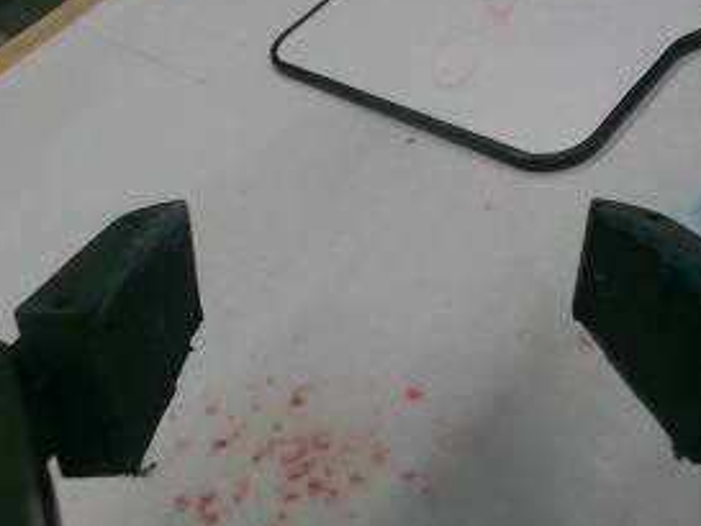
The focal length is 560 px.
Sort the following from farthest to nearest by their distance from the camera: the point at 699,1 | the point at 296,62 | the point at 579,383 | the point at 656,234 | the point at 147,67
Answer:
the point at 147,67, the point at 296,62, the point at 699,1, the point at 579,383, the point at 656,234

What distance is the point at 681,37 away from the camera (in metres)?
0.187

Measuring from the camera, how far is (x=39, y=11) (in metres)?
1.460

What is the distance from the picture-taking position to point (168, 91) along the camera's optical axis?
0.272 m

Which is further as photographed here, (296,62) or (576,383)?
(296,62)

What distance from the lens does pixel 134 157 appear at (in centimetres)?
24.6

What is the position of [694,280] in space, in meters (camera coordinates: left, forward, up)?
(-0.048, 0.077, -0.003)

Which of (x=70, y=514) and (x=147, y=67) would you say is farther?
(x=147, y=67)

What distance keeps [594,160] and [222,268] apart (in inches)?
4.95

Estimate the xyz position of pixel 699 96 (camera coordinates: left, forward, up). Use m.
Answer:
(-0.111, 0.174, 0.053)

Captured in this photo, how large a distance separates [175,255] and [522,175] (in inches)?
4.63

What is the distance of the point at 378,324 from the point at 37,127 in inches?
9.12

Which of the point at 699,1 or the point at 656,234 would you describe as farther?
the point at 699,1

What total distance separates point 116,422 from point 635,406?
0.111 m

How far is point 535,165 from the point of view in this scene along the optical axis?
0.574ft

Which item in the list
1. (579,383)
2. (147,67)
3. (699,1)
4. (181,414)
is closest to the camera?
(579,383)

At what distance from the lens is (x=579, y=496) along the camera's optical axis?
12.0cm

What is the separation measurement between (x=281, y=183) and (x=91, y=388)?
0.462 feet

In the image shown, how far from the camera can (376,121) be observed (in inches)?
8.38

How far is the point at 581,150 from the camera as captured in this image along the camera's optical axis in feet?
0.562

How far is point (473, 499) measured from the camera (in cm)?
12.6

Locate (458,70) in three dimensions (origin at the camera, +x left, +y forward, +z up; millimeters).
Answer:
(-41, 211, 73)

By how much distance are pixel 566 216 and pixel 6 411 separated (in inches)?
5.77
